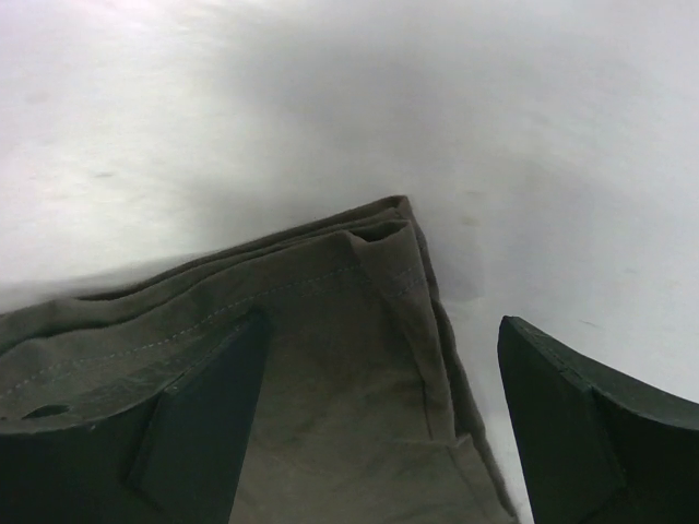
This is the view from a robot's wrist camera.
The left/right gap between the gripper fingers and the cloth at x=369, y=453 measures 0.5 cm left.
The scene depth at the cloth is 17.8 cm.
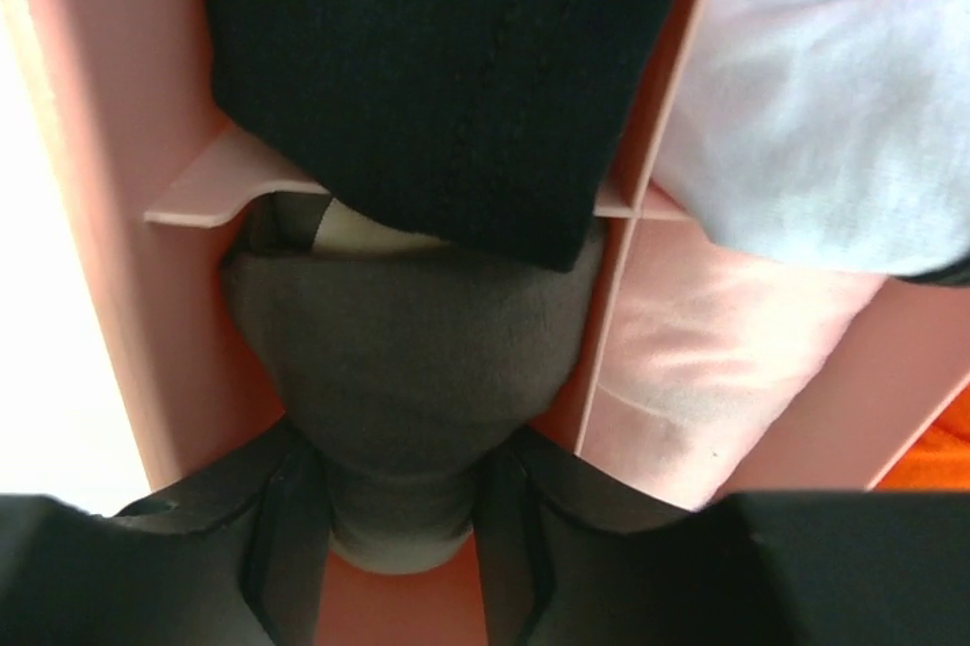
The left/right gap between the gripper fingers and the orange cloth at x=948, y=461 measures 9.2 cm right.
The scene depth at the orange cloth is 9.7 cm.
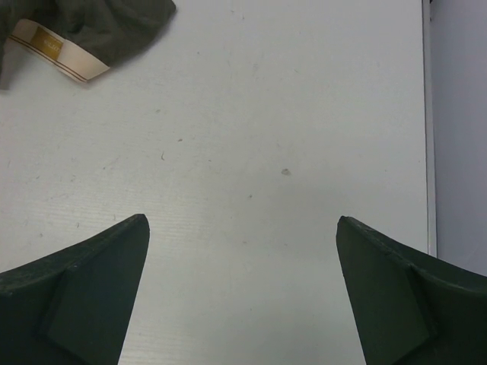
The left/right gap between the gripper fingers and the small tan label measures 24.1 cm left.
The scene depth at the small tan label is 39.4 cm.
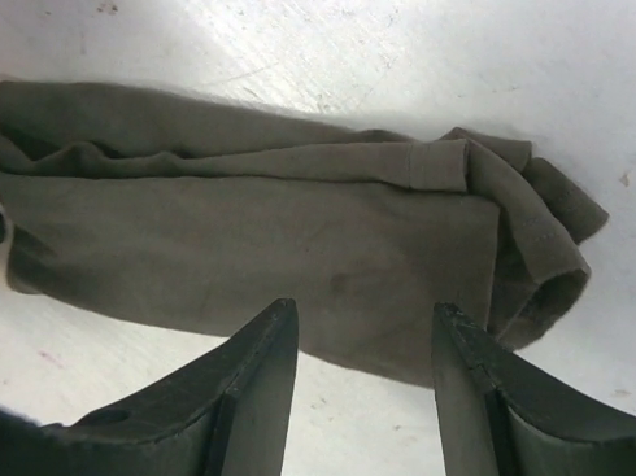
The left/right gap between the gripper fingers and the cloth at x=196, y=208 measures 6.0 cm left.
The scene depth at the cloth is 20.1 cm.
